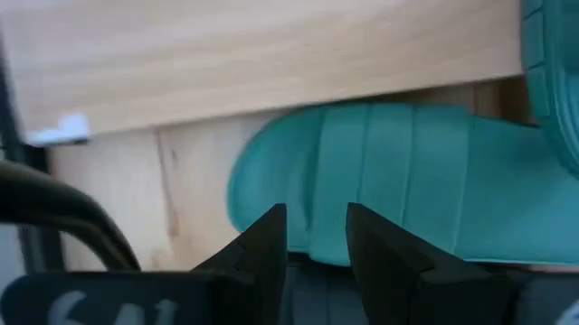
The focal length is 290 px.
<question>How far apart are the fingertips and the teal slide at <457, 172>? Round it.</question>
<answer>Roughly 7cm.</answer>
